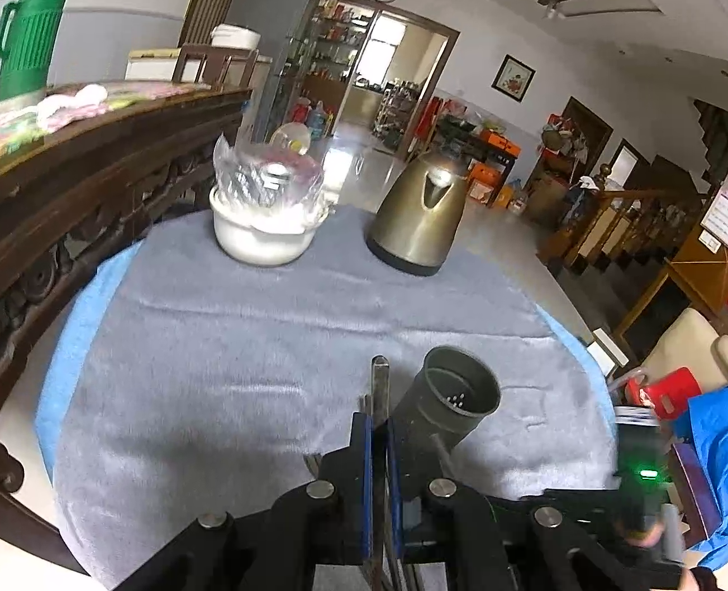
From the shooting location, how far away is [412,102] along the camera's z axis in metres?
4.30

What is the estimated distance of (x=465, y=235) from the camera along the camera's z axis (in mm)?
2698

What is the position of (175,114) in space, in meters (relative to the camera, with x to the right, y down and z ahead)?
(-0.308, -0.307, 0.446)

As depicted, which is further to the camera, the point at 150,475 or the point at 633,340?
the point at 633,340

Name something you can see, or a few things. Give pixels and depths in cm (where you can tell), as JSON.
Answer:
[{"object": "flat metal utensil handle", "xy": [380, 381]}, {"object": "brass kettle", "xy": [422, 214], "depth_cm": 59.0}, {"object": "white bowl", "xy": [262, 230], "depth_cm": 44.7}, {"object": "dark grey utensil cup", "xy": [450, 395]}, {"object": "dark wooden sideboard", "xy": [39, 219]}]

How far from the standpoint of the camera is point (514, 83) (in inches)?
145.87

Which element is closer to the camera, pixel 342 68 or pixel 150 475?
pixel 150 475

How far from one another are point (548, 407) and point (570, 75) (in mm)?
5207

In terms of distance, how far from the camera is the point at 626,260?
2.80 m

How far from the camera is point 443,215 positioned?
58.9 centimetres

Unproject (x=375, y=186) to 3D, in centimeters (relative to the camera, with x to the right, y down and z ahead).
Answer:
(9.4, -97.2, 293.5)

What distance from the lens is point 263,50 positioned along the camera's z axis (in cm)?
213.6

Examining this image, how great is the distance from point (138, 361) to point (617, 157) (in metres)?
6.17

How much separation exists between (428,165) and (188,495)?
591 mm

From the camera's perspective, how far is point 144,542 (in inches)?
6.91

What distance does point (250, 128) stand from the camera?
7.273ft

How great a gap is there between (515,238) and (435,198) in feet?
10.14

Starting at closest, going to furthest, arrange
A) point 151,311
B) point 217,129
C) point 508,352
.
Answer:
point 151,311 < point 508,352 < point 217,129
